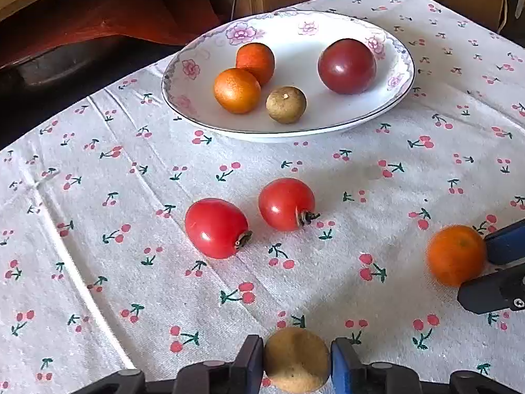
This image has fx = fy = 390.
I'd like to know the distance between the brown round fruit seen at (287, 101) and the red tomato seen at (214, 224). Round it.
4 inches.
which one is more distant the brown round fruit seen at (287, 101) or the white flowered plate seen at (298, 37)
The white flowered plate.
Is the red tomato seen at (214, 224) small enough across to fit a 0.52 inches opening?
No.
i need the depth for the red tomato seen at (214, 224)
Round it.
7 inches.
